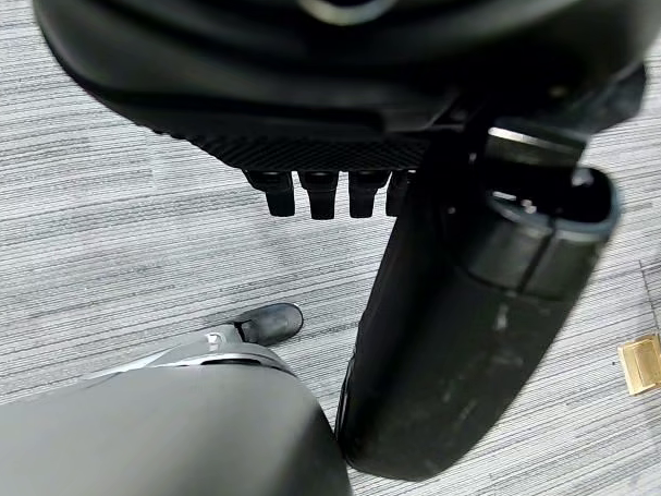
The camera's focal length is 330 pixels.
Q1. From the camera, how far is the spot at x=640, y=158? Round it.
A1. 0.75 m.

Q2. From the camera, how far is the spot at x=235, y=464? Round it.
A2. 0.09 m.

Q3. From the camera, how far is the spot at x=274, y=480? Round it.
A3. 0.09 m.

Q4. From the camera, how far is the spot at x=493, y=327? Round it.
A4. 0.05 m.

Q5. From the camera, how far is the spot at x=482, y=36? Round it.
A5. 0.04 m.

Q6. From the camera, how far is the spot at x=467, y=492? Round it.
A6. 0.60 m.

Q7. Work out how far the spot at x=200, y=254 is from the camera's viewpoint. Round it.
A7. 0.59 m.

